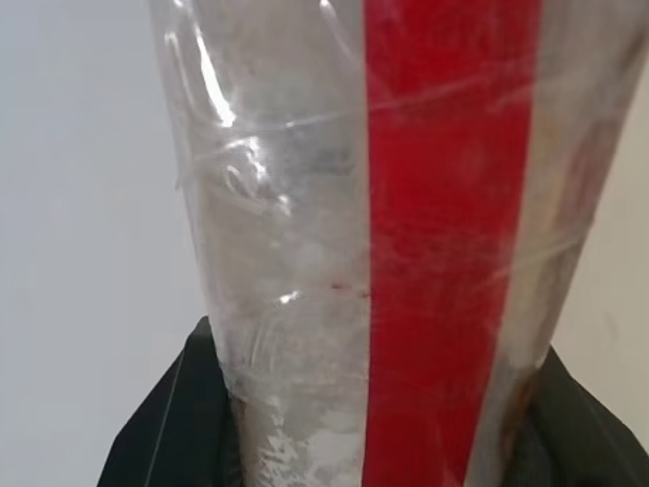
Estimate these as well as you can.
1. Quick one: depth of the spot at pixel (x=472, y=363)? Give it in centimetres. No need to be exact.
6 centimetres
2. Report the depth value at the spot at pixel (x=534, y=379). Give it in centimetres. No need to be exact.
7 centimetres
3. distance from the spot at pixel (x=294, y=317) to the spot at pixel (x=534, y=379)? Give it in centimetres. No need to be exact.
3 centimetres
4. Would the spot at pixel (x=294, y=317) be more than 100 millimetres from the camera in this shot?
no
